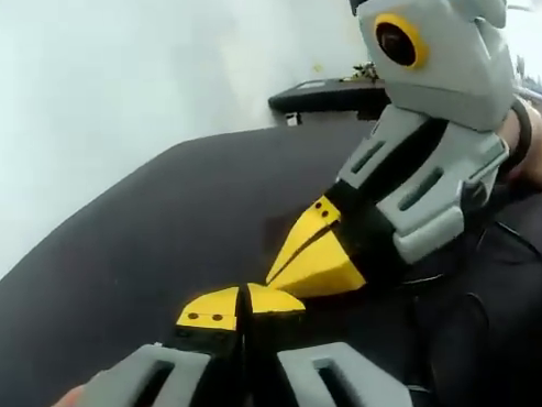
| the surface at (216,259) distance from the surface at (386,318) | 13 centimeters |
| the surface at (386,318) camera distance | 10 centimeters |
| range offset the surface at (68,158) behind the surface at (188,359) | 23 centimeters |
